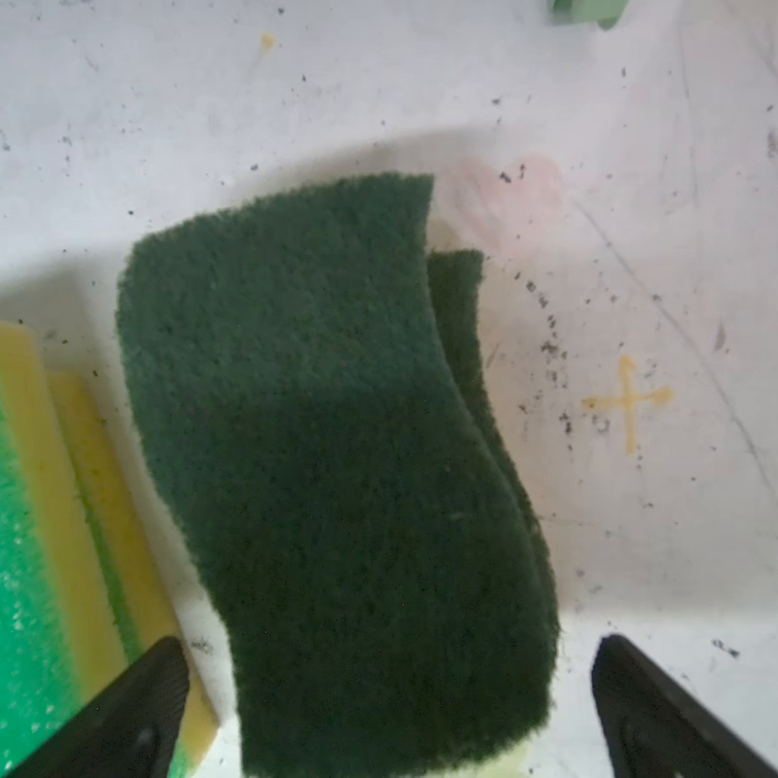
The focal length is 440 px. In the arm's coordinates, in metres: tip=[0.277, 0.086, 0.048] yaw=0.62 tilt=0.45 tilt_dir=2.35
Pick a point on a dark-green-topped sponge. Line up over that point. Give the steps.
Dark-green-topped sponge: at (340, 495)
Going straight down, the gripper lands at: (385, 661)
Offset right in the picture ~ -0.009 m
Offset up in the picture ~ 0.034 m
Picture right, in the arm's axes = (cos(yaw), sin(yaw)) = (cos(0.62), sin(0.62)) = (0.814, 0.581)
Picture up, in the arm's axes = (-sin(yaw), cos(yaw)) = (-0.581, 0.814)
Move = offset right * picture right + offset up * picture up = -0.009 * (0.814, 0.581) + 0.034 * (-0.581, 0.814) = (-0.027, 0.022) m
Goal = tip + move = (0.277, 0.086) + (-0.027, 0.022) = (0.250, 0.108) m
Distance to move = sqrt((-0.027)**2 + 0.022**2) = 0.035 m
Lined up already (within 0.02 m)? 0.035 >= 0.02, so no
